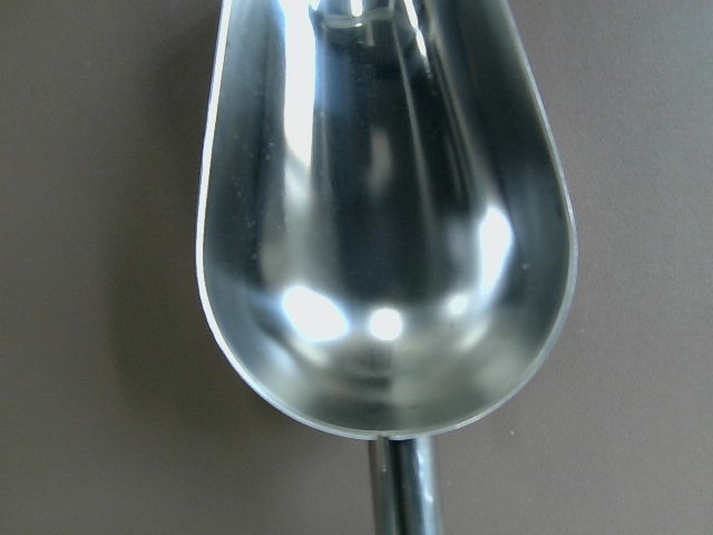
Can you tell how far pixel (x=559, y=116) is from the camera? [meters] Roughly 0.171 m.
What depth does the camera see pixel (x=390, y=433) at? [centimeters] Roughly 13.5 cm.
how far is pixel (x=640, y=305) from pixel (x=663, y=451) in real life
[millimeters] Roughly 53 mm.
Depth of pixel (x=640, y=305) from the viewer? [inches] Roughly 6.9 in.
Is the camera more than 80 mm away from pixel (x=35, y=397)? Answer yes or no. Yes.
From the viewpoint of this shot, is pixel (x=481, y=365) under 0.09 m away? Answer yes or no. No.
